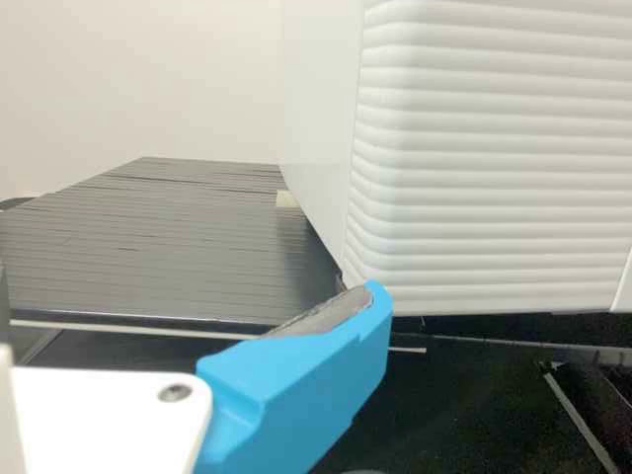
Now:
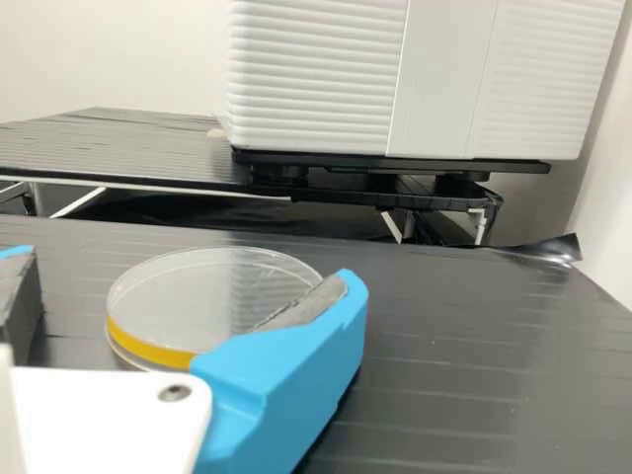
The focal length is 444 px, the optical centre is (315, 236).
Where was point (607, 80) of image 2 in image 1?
out of view
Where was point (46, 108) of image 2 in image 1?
[91, 151]
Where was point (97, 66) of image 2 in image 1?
[145, 107]
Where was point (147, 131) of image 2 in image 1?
[206, 202]
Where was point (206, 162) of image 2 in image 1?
[292, 269]
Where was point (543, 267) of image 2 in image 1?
out of view
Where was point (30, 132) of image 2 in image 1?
[67, 214]
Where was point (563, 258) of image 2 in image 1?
out of view
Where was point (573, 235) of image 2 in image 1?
out of view
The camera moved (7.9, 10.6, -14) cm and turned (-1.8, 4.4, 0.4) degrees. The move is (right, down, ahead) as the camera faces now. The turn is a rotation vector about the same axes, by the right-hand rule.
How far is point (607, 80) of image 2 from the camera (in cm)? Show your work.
Same point in image 1: out of view, so can't triangulate
Depth by eye ≈ 44.3 cm
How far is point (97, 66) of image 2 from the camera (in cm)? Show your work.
Same point in image 1: (145, 107)
Lens distortion: small
With the camera's turn undone = (145, 107) rotated by (1.8, -4.4, -0.4) degrees = (102, 88)
Shift in y = 88 - 66 = 22 px
Pixels from centre = 88 - 236 = -148 px
Depth = (focal length · move down - pixels from centre · move ahead) / shift = (444 · 10.6 - (-148) · (-14)) / 22 = (4706.4 - 2072) / 22 = 2634.4 / 22 = 119.7 cm
